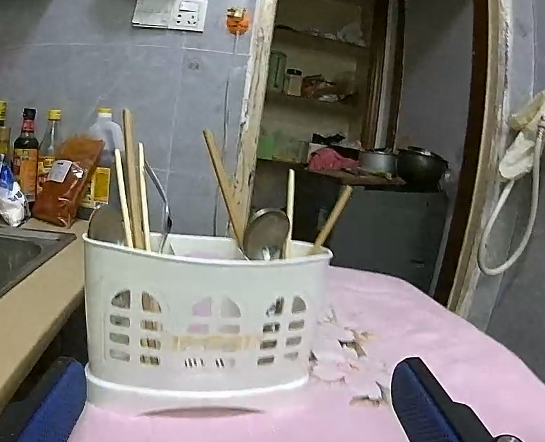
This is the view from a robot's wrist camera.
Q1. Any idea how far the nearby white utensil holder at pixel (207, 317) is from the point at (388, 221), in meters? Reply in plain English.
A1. Roughly 1.25m in a straight line.

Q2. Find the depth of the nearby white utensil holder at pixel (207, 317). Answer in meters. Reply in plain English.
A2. I'd say 0.25m.

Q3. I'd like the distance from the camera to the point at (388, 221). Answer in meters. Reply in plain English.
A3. Roughly 1.41m.

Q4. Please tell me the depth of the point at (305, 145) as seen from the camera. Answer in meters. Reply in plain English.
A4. I'd estimate 2.16m.

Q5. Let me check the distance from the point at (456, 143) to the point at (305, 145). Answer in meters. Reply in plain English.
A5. About 0.92m, straight-line.

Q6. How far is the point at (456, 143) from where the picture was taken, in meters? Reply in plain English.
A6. I'd say 1.44m.

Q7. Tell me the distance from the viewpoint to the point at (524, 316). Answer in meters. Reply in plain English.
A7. 0.95m or so.

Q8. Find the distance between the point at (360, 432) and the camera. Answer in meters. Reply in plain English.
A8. I'd say 0.27m.

